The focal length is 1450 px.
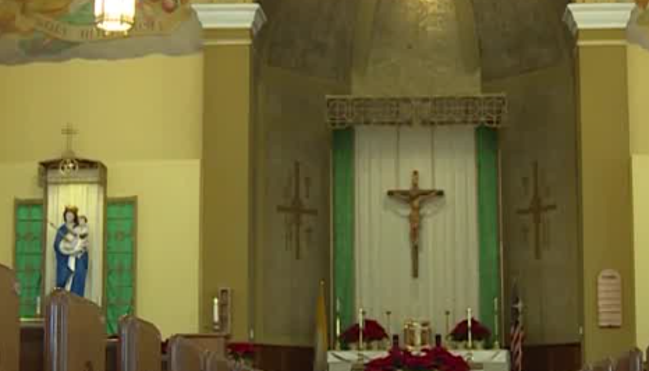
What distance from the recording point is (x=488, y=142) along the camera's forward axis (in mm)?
17085

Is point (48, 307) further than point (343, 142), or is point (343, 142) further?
point (343, 142)

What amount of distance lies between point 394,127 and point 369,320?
237cm

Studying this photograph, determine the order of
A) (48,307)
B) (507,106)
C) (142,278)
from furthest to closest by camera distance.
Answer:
(507,106) → (142,278) → (48,307)

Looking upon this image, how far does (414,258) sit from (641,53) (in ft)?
12.2

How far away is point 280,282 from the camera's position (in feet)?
53.6

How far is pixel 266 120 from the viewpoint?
643 inches

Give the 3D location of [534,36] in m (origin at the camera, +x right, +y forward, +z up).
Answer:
(2.44, 16.90, 1.72)

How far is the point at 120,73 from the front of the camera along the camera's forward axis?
15202mm

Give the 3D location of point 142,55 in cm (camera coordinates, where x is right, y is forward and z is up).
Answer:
(-191, 1522, 137)

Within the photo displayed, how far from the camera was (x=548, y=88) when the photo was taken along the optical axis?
660 inches

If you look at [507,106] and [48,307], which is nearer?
[48,307]

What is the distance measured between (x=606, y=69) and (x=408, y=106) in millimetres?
2451

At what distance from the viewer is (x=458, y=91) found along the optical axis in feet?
57.3

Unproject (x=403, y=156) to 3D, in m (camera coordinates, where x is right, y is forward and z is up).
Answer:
(0.93, 17.18, 0.34)

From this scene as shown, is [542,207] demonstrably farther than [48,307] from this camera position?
Yes

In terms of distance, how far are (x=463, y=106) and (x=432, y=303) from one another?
7.83ft

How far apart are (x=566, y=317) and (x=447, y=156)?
2427mm

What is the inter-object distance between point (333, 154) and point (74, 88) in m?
3.41

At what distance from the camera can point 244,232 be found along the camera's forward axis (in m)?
14.6

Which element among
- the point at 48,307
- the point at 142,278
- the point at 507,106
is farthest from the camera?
the point at 507,106

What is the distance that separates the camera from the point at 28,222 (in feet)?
48.0

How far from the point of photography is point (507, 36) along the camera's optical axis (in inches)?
677
